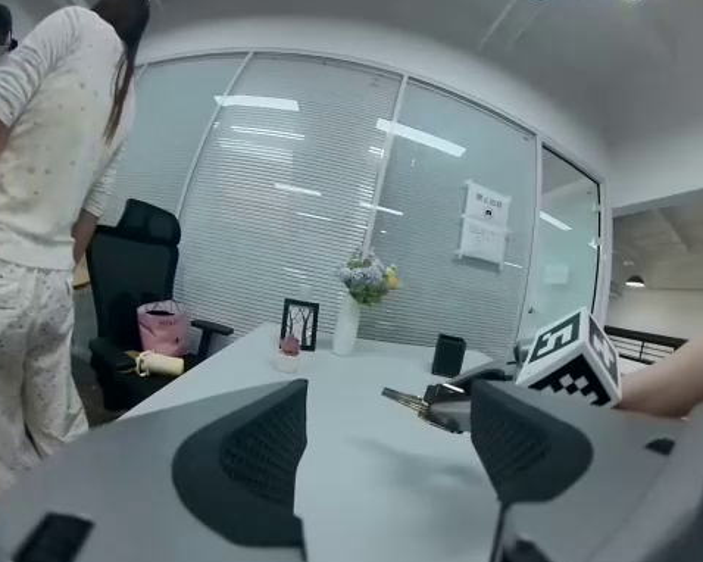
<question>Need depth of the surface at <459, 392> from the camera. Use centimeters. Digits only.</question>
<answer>22.0</answer>
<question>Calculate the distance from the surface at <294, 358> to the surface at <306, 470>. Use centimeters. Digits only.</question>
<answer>28.9</answer>
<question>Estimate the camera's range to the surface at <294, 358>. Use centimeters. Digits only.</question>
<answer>51.2</answer>
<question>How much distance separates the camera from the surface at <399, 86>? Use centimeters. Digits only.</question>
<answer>112.3</answer>
